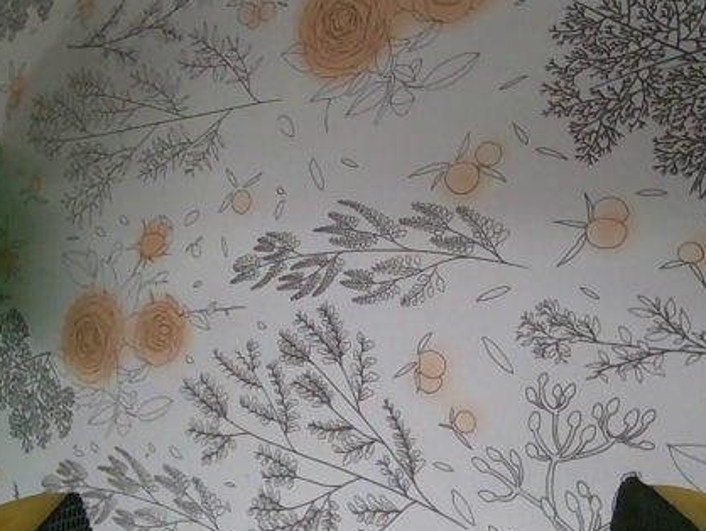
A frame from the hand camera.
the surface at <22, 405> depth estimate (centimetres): 30.9
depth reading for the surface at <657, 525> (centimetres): 8.3
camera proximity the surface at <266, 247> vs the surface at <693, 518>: surface at <693, 518>
